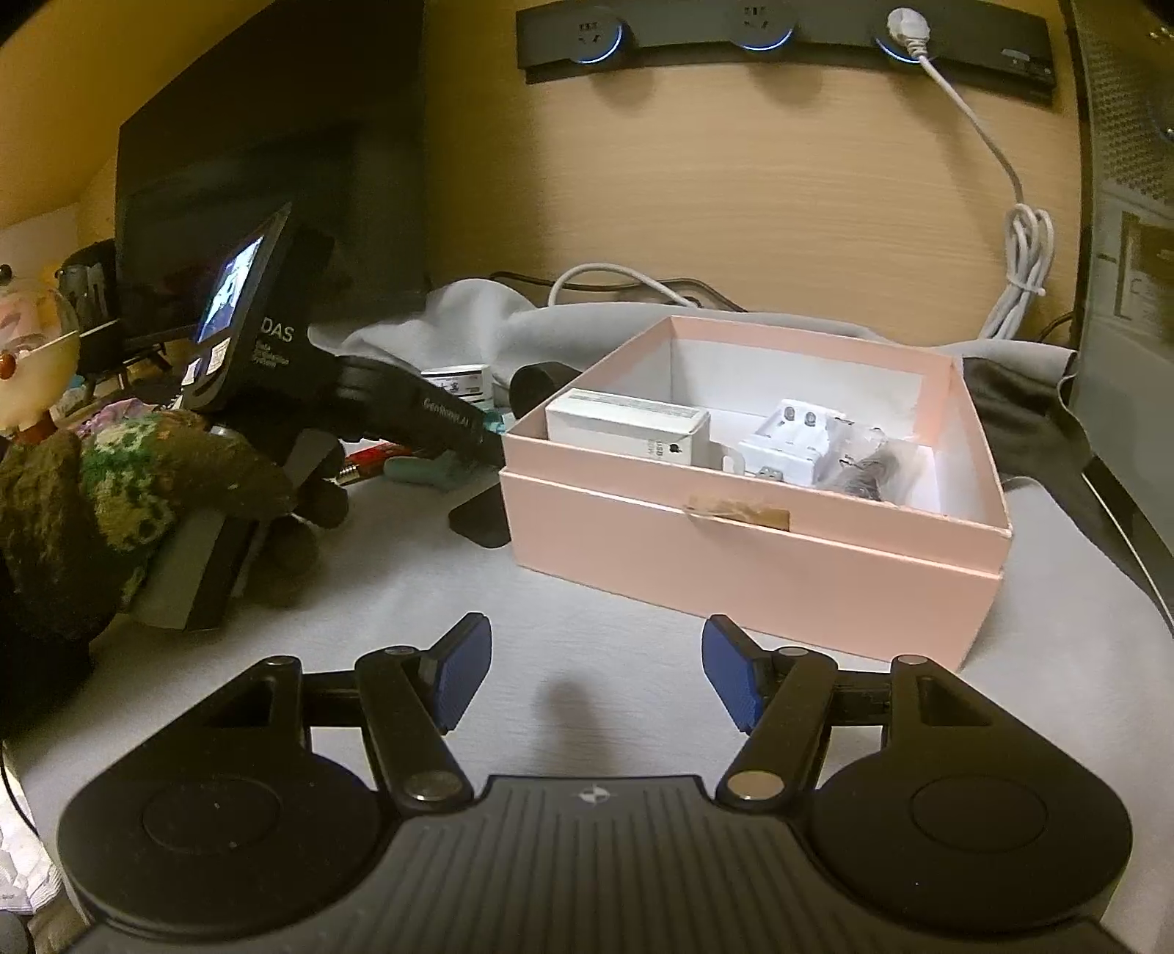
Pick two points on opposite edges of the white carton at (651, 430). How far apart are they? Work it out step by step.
Physical size ≈ 7.2 cm
Edge pixels: (546, 413), (710, 440)
Size in the image = sqrt((710 - 546)^2 + (440 - 413)^2) = 166 px
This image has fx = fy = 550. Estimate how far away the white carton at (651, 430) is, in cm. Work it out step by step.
Depth = focal length * physical size / size in the image = 550 * 7.2 / 166 = 23.9 cm
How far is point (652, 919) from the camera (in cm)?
3.8
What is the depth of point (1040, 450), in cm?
29.7
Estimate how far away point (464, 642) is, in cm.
11.2
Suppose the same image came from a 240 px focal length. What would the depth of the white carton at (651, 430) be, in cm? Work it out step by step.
Depth = focal length * physical size / size in the image = 240 * 7.2 / 166 = 10.4 cm
